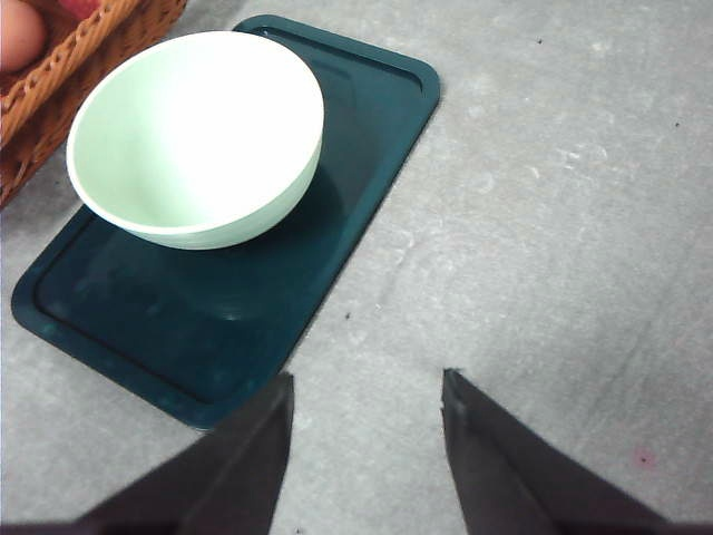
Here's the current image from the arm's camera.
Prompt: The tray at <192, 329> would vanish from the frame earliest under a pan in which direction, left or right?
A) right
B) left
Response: A)

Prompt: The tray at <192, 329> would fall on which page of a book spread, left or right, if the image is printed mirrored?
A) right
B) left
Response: A)

